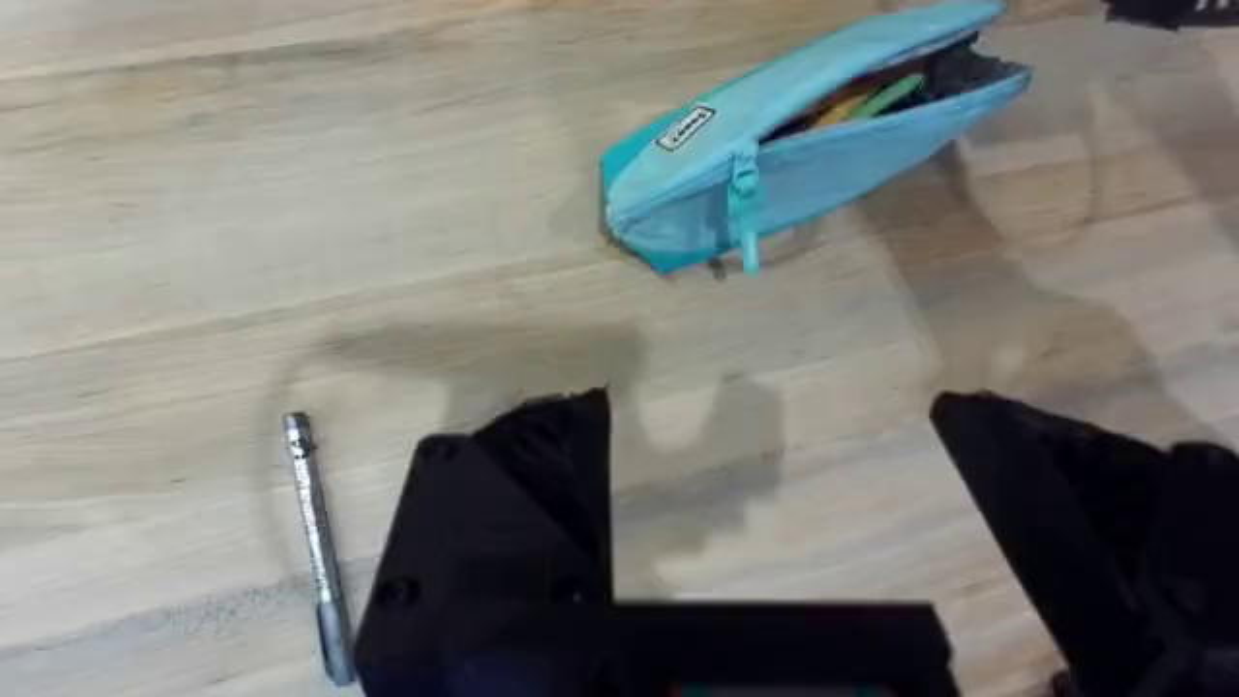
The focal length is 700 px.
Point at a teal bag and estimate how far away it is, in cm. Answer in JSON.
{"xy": [717, 177], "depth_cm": 32.1}
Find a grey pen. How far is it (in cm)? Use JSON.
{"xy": [330, 603], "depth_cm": 36.2}
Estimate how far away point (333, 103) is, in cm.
37.9
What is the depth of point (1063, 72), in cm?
46.0
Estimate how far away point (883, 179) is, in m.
0.374
